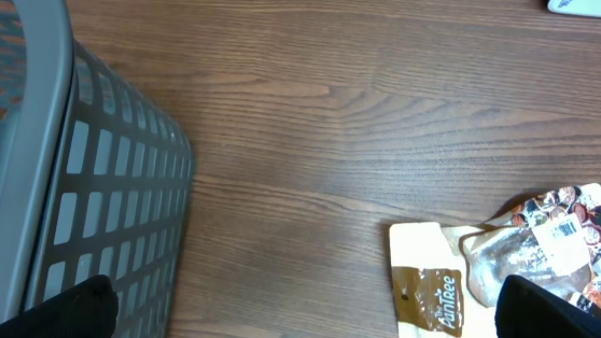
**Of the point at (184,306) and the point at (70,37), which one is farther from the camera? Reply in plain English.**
The point at (184,306) sits farther back.

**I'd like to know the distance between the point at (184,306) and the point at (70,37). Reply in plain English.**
Around 33.8 cm, point to point.

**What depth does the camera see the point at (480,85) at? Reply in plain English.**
39.3 cm.

